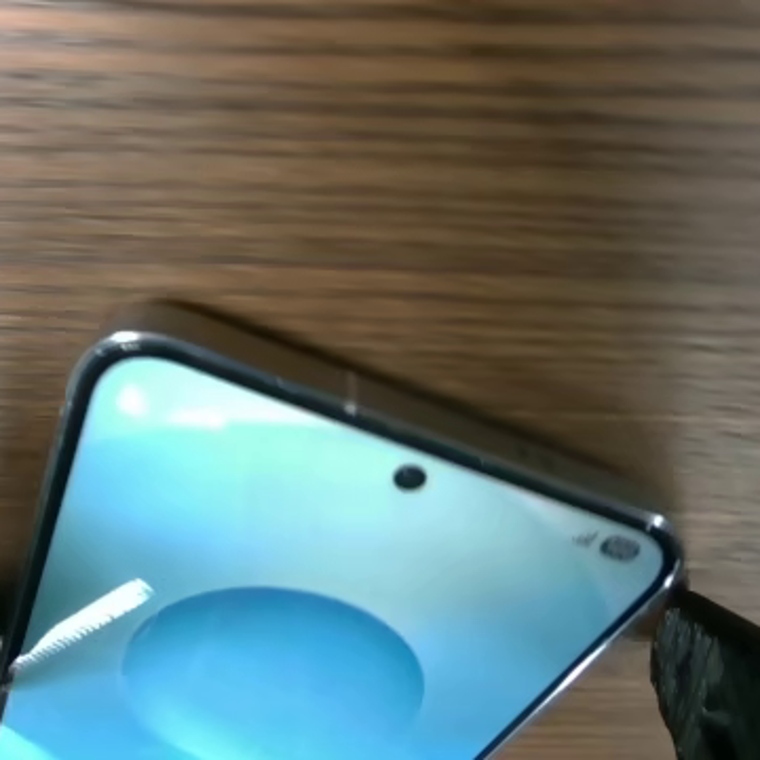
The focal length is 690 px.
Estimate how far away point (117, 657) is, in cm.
9.2
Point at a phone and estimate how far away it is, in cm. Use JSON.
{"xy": [338, 573], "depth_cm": 8.4}
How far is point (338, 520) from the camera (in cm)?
7.9
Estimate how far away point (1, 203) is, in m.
0.06
